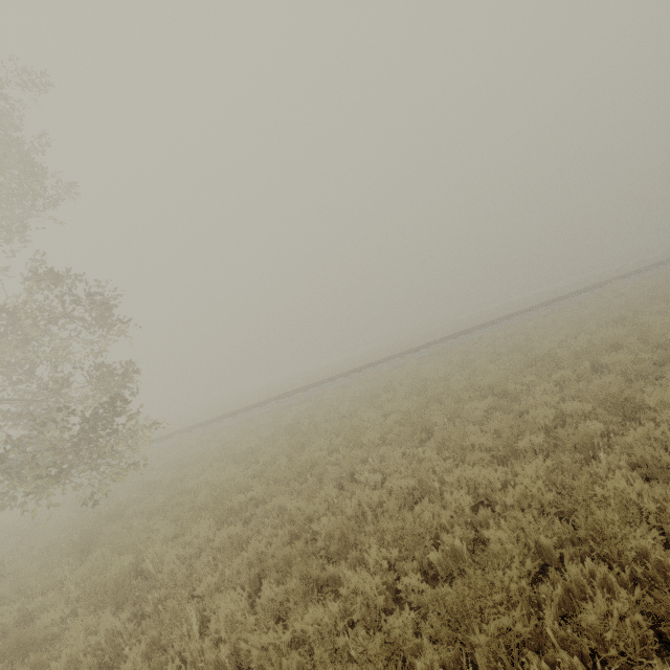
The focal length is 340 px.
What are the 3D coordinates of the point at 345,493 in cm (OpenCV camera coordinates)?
(24, 341, 720)

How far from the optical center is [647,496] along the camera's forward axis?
163 inches

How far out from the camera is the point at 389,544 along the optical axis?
16.3 ft

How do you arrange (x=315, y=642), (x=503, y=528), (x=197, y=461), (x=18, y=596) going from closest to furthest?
(x=315, y=642), (x=503, y=528), (x=18, y=596), (x=197, y=461)

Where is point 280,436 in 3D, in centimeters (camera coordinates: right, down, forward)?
(-239, 439, 1456)

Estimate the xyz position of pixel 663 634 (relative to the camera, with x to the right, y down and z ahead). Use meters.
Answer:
(2.95, 2.70, 3.02)

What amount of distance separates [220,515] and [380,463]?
3961 millimetres

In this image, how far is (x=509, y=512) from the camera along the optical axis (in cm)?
444

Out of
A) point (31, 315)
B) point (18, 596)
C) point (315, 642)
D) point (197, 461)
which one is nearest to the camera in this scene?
point (315, 642)

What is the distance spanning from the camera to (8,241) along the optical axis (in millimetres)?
11898

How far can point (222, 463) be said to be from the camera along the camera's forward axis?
40.6 ft

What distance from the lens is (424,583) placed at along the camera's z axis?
412 centimetres

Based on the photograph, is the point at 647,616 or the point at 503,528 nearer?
the point at 647,616

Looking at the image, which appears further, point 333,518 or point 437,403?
point 437,403

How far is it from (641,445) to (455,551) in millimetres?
3384

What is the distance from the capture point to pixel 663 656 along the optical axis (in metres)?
2.86

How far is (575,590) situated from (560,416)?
4.60 m

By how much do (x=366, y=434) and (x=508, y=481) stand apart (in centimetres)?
439

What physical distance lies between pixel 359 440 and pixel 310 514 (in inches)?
156

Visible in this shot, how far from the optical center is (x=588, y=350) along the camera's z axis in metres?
11.8

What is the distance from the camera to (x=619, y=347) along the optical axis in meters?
10.6

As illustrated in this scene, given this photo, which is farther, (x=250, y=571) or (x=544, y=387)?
(x=544, y=387)
